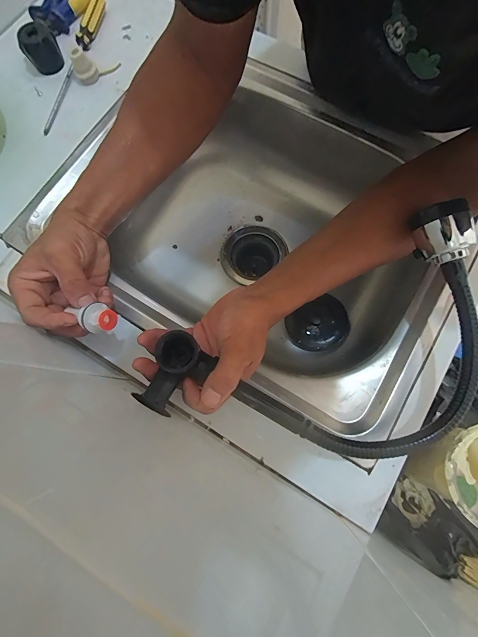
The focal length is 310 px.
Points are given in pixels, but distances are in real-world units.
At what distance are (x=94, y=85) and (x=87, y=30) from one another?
0.09m

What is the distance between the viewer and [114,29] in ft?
1.52

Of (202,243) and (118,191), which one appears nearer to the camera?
(118,191)

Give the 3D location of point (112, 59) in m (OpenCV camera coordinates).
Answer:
(-0.182, -0.372, 0.445)

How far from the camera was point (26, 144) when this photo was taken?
41.3 centimetres

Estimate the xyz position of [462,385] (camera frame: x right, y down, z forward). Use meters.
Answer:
(0.199, 0.060, 0.275)

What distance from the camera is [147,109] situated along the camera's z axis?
32.6 centimetres

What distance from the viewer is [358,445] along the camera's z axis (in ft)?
0.89

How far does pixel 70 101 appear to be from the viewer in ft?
1.41

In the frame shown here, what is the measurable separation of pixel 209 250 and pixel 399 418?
14.73 inches

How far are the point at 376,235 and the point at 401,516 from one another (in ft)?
1.04

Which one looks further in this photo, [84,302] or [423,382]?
[423,382]

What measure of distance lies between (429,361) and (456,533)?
225 millimetres

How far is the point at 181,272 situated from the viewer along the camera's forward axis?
1.716ft

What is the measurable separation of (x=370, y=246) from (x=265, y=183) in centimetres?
26.7

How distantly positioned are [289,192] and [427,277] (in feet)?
0.86

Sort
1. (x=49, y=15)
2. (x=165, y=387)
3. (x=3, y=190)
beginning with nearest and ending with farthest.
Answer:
(x=165, y=387) < (x=3, y=190) < (x=49, y=15)

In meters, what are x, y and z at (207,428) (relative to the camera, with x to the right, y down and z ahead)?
(-0.034, 0.117, 0.330)

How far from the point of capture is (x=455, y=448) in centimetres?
29.8

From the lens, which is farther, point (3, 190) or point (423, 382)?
point (3, 190)

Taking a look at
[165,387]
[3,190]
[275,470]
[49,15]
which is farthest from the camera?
[49,15]

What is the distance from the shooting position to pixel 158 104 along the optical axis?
1.064ft

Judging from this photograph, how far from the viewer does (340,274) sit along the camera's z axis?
318mm
